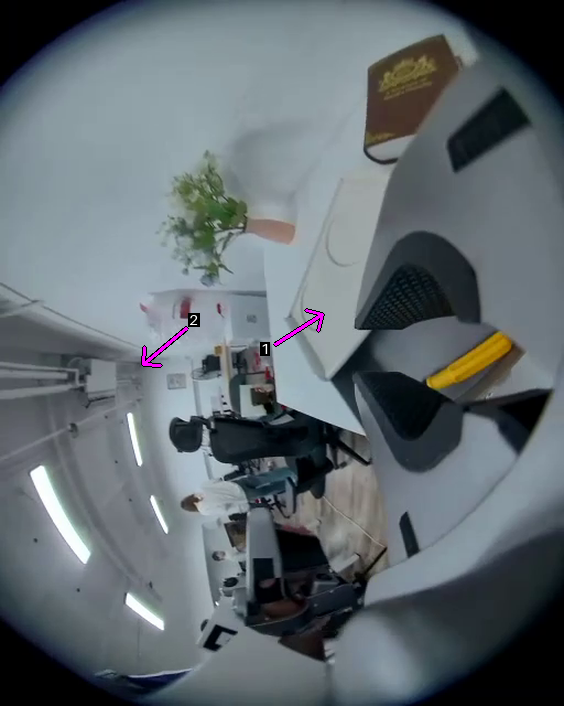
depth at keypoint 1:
22.8 cm
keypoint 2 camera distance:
427.7 cm
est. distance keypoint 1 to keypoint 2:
586.1 cm
